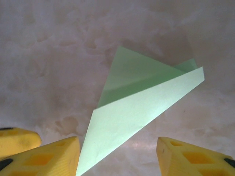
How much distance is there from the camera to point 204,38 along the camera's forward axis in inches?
4.60

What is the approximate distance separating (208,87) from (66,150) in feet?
0.390

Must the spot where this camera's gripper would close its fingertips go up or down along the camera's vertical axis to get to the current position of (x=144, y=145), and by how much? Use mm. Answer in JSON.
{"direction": "down", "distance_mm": 25}

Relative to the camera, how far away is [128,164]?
0.546ft

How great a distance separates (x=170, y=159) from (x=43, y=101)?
0.184 m

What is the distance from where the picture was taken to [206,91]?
0.123m

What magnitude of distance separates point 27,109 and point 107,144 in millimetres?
142

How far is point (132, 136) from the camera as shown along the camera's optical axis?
158 mm

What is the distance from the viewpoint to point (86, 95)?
172 millimetres

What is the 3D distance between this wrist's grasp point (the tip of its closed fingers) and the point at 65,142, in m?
0.033

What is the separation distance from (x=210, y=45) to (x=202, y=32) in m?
0.012

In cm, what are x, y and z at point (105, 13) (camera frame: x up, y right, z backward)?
(7.7, -1.3, -14.5)

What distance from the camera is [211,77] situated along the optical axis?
0.120 meters

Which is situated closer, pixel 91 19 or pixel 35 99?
pixel 91 19

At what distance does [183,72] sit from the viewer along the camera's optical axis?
12.5cm

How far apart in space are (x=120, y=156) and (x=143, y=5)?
160 millimetres

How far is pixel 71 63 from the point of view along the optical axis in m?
0.171

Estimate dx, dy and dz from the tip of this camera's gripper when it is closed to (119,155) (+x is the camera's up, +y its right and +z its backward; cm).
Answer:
(-4.2, 0.1, -7.6)

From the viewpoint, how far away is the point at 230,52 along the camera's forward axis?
11.2cm

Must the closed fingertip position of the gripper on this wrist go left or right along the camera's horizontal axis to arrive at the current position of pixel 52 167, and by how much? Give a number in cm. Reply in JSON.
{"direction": "left", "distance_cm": 2.7}

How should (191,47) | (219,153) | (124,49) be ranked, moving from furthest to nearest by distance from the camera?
1. (124,49)
2. (191,47)
3. (219,153)

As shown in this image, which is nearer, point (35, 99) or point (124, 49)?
point (124, 49)

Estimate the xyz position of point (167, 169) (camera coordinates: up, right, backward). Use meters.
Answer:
(-0.042, 0.026, -0.075)

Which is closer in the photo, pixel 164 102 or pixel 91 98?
pixel 164 102

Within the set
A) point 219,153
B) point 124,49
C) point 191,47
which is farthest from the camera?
point 124,49

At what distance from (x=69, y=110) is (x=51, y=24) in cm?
10.8

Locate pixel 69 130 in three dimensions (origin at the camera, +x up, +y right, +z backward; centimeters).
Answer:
(-5.6, -6.4, -19.2)
